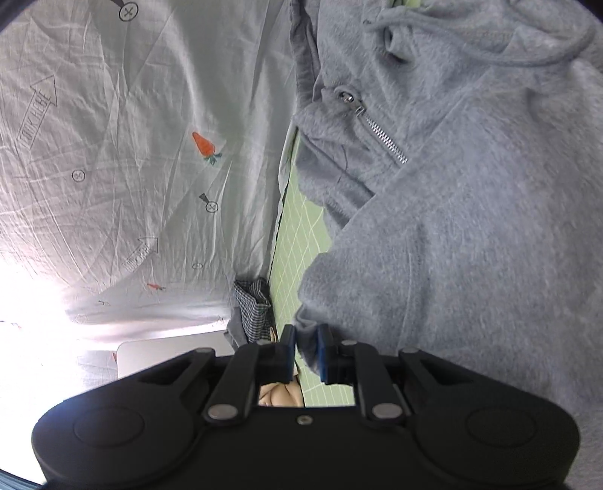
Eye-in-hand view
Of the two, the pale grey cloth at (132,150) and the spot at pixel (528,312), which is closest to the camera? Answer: spot at pixel (528,312)
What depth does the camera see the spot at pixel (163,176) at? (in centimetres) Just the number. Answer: 44.1
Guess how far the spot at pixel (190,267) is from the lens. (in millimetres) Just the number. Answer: 663
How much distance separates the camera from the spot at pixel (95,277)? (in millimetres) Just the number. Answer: 586
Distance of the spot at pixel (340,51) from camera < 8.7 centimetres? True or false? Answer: false
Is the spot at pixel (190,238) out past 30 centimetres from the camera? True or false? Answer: true
